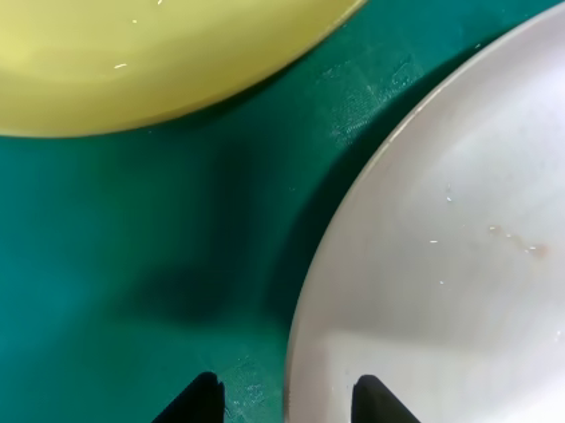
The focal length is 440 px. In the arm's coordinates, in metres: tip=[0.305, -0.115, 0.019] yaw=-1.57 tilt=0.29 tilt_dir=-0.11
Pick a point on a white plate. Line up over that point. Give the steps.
White plate: at (501, 268)
Where the gripper would land: (283, 363)
Error right in the image ≈ 0.054 m
Error up in the image ≈ 0.025 m
Image right, in the arm's axes = (cos(yaw), sin(yaw)) = (cos(-1.57), sin(-1.57)) = (0.001, -1.000)
Image up, in the arm's axes = (-sin(yaw), cos(yaw)) = (1.000, 0.001)
Move = error right × image right + error up × image up = 0.054 × (0.001, -1.000) + 0.025 × (1.000, 0.001) = (0.025, -0.054) m
New position = tip + move = (0.305, -0.115) + (0.025, -0.054) = (0.330, -0.169) m
Length of the move = √(0.025² + (-0.054)²) = 0.060 m
Lined up already (within 0.02 m)? 0.060 ≥ 0.02, so no
